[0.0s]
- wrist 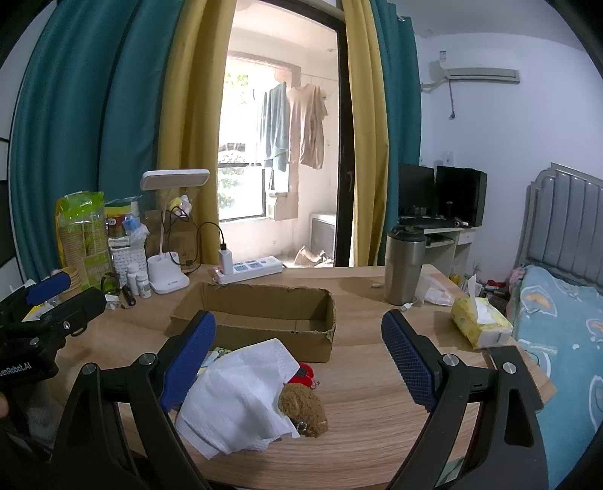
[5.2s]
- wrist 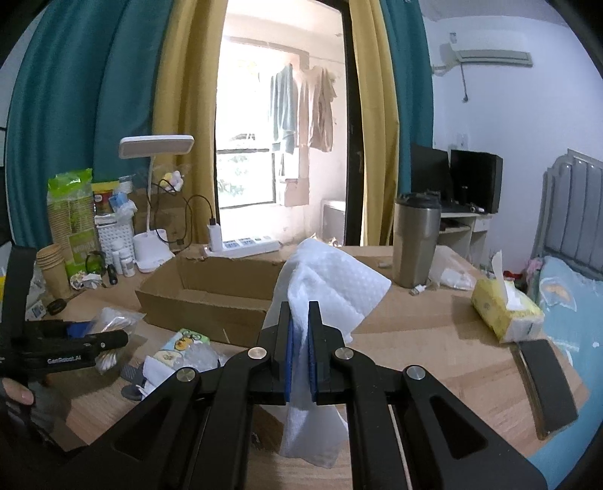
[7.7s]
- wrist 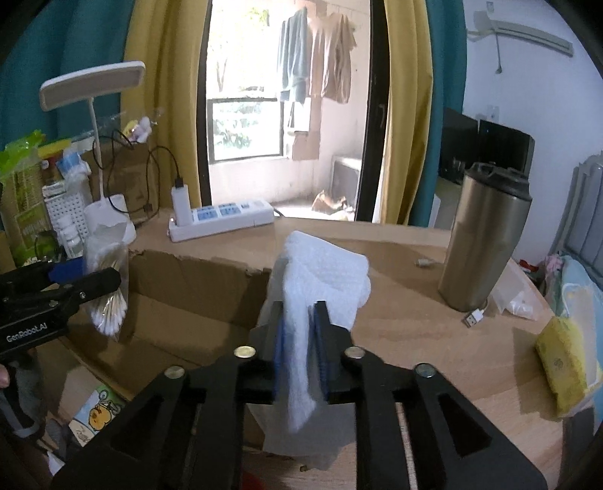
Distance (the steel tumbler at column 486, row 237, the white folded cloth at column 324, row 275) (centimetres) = 18
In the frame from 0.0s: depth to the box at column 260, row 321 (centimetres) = 42
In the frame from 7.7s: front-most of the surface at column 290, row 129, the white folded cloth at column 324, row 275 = white folded cloth at column 324, row 275
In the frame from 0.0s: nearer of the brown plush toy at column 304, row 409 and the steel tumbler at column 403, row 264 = brown plush toy
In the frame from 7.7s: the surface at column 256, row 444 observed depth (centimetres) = 12
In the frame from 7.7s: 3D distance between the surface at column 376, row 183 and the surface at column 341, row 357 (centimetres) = 119
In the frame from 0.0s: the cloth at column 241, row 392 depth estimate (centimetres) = 20
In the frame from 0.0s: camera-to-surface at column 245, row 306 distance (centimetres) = 43
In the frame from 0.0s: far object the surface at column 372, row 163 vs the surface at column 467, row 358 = surface at column 372, row 163
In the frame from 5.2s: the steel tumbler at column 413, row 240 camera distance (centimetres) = 36
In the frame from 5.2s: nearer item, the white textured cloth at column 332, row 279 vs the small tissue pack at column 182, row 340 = white textured cloth
